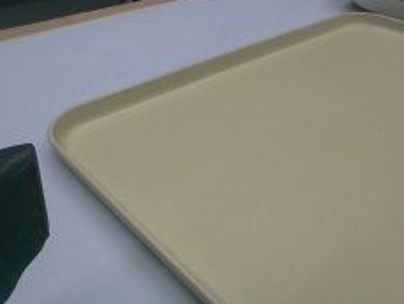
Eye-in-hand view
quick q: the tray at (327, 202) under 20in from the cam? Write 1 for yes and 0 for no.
1
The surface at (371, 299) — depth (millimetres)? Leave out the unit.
158
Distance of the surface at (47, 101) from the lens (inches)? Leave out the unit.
11.8
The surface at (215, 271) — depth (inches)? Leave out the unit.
6.7
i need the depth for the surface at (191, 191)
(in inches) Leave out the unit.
8.3
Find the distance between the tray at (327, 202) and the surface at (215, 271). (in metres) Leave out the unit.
0.077
